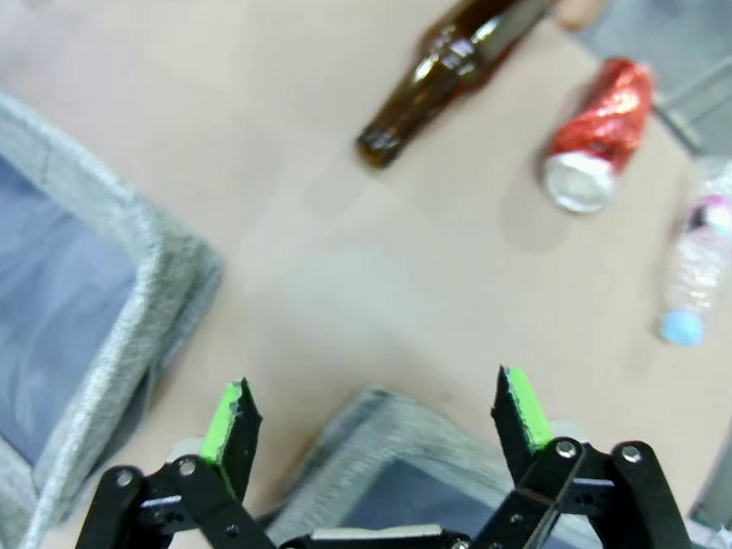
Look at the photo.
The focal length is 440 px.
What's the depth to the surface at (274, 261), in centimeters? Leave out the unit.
25.6

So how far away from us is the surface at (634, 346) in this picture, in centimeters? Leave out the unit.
29.2

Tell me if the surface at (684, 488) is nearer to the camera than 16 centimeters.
no

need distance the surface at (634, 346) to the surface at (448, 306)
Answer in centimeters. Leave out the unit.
16.0

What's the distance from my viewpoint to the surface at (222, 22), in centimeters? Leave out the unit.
26.6

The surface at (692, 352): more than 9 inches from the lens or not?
yes

